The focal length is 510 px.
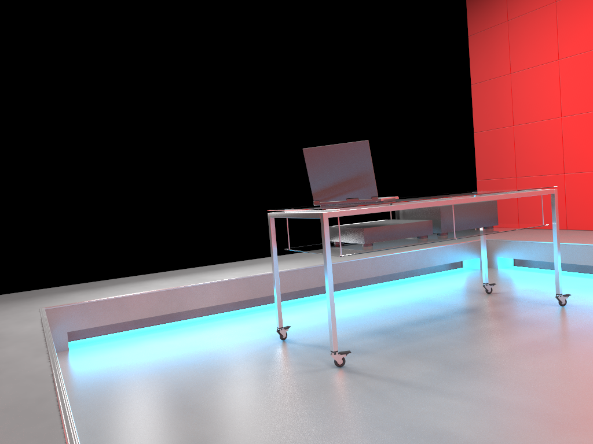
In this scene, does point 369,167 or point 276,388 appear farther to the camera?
point 369,167

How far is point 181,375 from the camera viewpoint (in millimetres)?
2272

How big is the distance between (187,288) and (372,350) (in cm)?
127

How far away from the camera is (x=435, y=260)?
410 cm

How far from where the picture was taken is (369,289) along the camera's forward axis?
3.85 meters

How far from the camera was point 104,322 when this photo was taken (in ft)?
9.57

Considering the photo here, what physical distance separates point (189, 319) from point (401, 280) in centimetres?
173

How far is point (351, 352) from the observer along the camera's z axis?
7.88ft

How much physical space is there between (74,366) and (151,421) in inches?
35.7

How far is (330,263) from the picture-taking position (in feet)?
7.17

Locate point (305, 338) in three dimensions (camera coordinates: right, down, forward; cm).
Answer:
(5, 61, 270)

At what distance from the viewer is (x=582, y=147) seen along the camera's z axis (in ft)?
14.4

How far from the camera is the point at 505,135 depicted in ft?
16.6

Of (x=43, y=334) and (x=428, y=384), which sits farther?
(x=43, y=334)

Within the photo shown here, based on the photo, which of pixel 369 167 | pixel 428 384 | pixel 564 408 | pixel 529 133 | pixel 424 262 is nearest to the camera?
pixel 564 408

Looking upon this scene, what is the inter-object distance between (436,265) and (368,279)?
1.89 ft

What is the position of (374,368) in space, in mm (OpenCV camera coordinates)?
(332, 620, 2170)

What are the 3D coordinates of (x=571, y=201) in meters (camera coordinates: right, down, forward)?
(2.42, -0.18, 4.51)

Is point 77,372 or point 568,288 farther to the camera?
point 568,288

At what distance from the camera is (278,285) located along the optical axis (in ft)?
8.71

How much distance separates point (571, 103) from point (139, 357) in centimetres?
404

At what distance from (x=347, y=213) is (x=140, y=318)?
1.51m

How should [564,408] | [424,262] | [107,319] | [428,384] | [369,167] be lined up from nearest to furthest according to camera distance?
[564,408] → [428,384] → [369,167] → [107,319] → [424,262]
